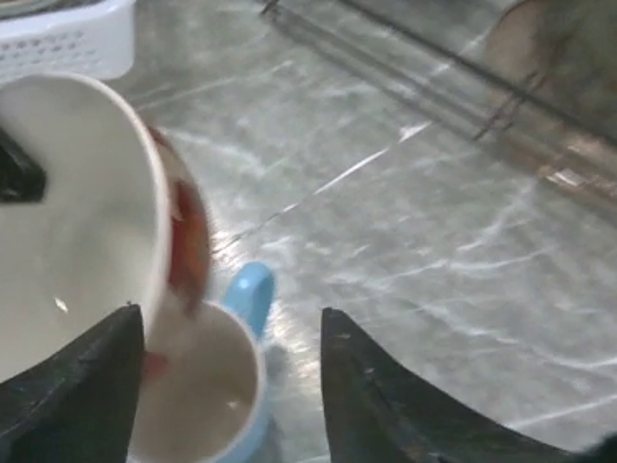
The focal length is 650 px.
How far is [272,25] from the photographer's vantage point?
1.720 feet

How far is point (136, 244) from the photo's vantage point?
0.244 metres

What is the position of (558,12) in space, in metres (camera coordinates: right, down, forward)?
(0.146, -0.128, 0.392)

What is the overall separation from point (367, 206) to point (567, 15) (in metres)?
0.166

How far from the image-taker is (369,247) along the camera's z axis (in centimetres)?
43.5

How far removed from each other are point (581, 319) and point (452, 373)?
0.088 m

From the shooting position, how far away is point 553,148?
1.456 feet

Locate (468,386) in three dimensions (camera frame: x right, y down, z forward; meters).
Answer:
(0.095, 0.093, 0.393)

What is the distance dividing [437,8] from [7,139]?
0.392 m

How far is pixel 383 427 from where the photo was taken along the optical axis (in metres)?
0.081

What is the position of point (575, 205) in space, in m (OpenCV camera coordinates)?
(0.176, -0.017, 0.444)

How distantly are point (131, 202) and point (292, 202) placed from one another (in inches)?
8.61

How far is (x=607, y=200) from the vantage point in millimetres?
438

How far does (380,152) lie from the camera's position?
467 mm

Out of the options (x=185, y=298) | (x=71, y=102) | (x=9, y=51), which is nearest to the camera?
(x=185, y=298)

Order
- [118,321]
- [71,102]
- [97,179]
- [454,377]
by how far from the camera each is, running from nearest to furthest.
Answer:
[118,321], [71,102], [97,179], [454,377]

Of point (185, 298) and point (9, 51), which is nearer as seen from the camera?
point (185, 298)

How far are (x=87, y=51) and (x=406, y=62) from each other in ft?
0.780

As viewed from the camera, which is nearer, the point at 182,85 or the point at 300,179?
the point at 300,179

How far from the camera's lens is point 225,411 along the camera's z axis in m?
0.311

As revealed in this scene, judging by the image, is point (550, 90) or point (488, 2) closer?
point (550, 90)

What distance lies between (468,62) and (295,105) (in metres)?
0.159

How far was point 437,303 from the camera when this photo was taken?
16.39 inches
